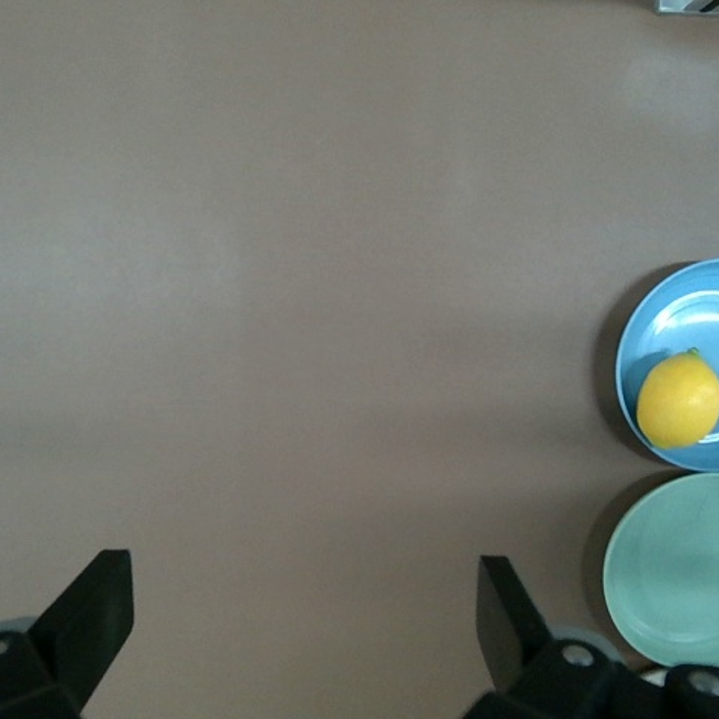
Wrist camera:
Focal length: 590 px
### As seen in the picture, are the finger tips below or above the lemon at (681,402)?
below

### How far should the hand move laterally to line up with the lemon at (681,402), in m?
0.30 m to the right

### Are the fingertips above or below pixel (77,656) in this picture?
above

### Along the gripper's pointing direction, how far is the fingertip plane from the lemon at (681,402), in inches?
about 13 in

